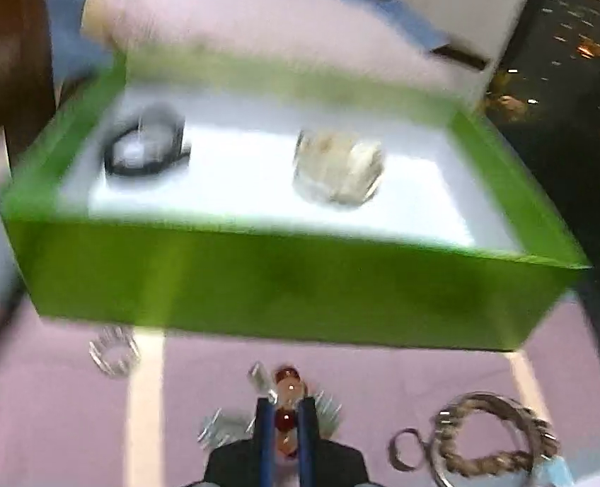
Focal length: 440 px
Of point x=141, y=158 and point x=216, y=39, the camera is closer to point x=141, y=158.
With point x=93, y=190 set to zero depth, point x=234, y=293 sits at -82 mm.
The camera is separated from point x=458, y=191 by 329 mm.
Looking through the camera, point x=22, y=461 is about 135 mm away.
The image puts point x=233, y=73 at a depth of 316 mm.
